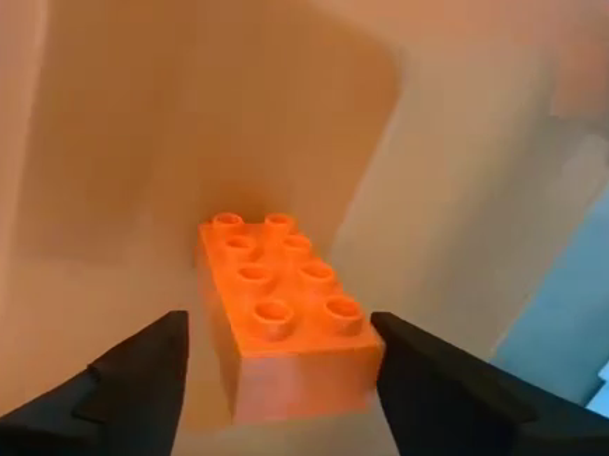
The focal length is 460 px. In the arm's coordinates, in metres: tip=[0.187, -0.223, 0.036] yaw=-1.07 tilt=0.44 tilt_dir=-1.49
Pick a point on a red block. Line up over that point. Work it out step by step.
Red block: at (283, 315)
Going straight down, the gripper lands at: (287, 334)
Gap right in the image ≈ -0.005 m
Gap up in the image ≈ 0.013 m
Image right, in the arm's axes = (cos(yaw), sin(yaw)) = (cos(-1.07), sin(-1.07)) = (0.480, -0.877)
Image up, in the arm's axes = (-sin(yaw), cos(yaw)) = (0.877, 0.480)
Move = gap right * image right + gap up * image up = -0.005 * (0.480, -0.877) + 0.013 * (0.877, 0.480) = (0.009, 0.011) m
New position = tip + move = (0.187, -0.223) + (0.009, 0.011) = (0.196, -0.212) m
Distance to move = sqrt(0.009^2 + 0.011^2) = 0.014 m
Lined up to begin with (within 0.02 m)? 0.014 < 0.02, so yes
